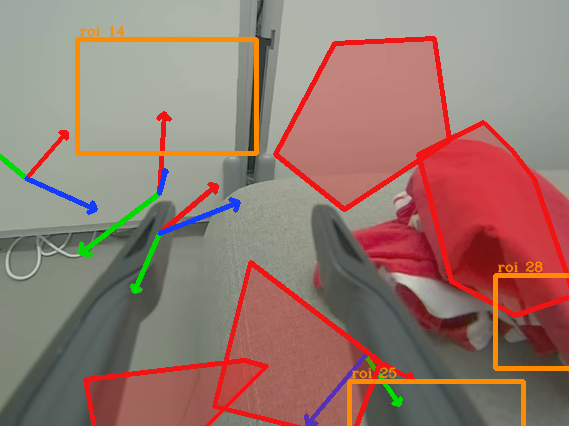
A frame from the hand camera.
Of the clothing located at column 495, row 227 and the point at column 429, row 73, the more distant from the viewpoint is the point at column 429, row 73.
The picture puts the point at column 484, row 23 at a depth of 0.704 meters.
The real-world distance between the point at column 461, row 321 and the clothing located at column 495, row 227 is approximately 0.100 meters.
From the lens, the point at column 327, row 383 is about 0.257 meters away.
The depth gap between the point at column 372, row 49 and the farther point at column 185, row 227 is 0.225 meters.
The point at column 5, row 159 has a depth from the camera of 0.617 meters.
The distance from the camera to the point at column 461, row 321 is 0.272 meters.
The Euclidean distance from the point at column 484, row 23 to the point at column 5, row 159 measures 0.993 meters.
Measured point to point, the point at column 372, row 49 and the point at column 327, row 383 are 0.638 meters apart.
